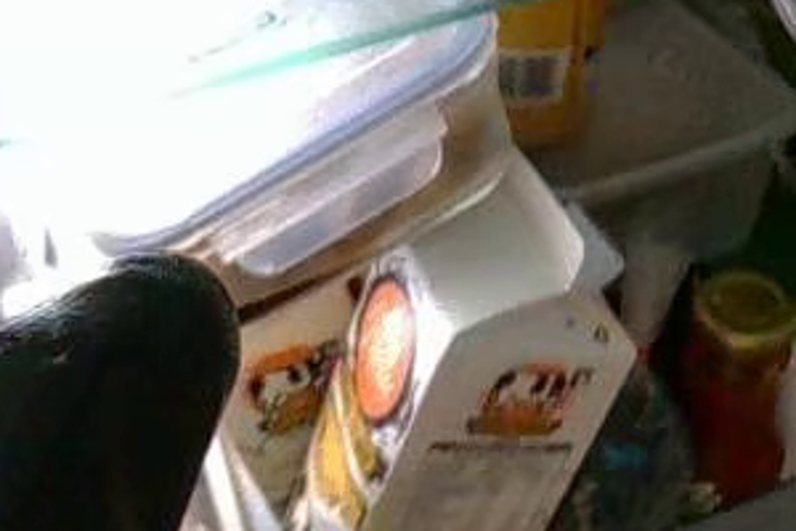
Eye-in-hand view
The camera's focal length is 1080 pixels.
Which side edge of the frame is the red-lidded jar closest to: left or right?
right

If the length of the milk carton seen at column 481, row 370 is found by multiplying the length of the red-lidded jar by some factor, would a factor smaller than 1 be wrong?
yes

